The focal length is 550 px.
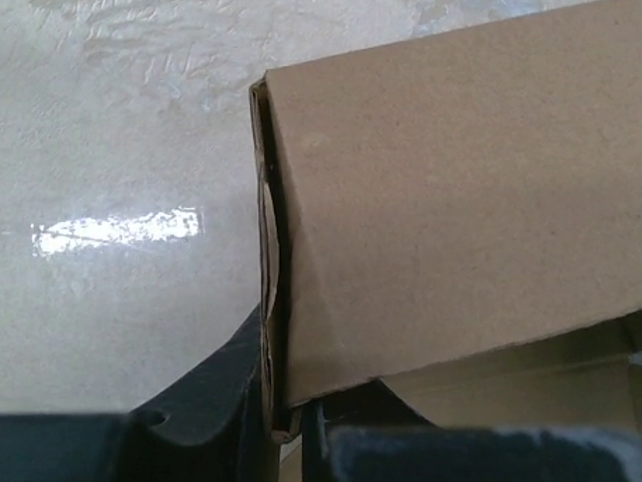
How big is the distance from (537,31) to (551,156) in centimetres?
2.6

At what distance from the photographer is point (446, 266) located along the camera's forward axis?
0.085 metres

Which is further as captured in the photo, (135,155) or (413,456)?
(135,155)

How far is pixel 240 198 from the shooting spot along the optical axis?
19.3 centimetres

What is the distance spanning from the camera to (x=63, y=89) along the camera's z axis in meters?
0.193

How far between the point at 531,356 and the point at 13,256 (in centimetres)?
18.0

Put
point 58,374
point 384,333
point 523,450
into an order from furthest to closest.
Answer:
1. point 58,374
2. point 384,333
3. point 523,450

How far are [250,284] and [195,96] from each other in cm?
7.0

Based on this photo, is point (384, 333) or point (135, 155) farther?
point (135, 155)

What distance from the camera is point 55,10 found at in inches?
7.68

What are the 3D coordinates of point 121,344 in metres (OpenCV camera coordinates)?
(-0.068, 0.036, 0.189)

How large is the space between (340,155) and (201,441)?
1.90 inches

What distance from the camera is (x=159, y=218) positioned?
19.2 cm

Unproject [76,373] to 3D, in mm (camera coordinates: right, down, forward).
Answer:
(-83, 45, 188)

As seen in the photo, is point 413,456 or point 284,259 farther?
point 284,259

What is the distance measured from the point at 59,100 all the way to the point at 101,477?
18.1cm

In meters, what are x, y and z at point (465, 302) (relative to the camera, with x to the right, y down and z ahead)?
(0.022, 0.009, 0.084)

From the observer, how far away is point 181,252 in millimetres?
191

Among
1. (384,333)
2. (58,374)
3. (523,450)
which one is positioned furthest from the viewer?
(58,374)

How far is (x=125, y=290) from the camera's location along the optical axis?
190mm

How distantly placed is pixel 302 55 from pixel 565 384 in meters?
0.145

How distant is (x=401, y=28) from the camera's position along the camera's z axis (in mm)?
199

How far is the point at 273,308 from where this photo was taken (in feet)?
0.304
